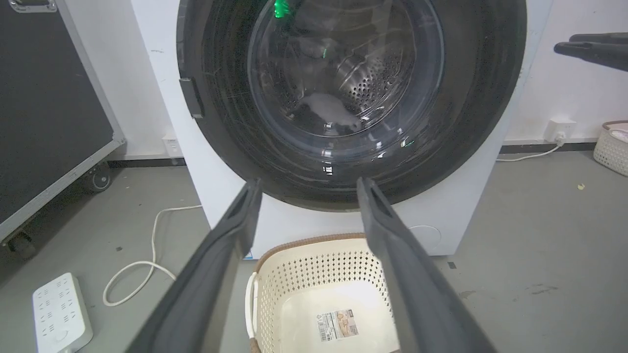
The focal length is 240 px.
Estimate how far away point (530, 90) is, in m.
0.900
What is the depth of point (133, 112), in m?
1.002
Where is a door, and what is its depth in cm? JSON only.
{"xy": [490, 98], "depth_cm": 34.0}
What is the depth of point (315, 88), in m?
0.430
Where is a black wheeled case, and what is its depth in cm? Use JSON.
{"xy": [48, 98], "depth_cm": 73.4}
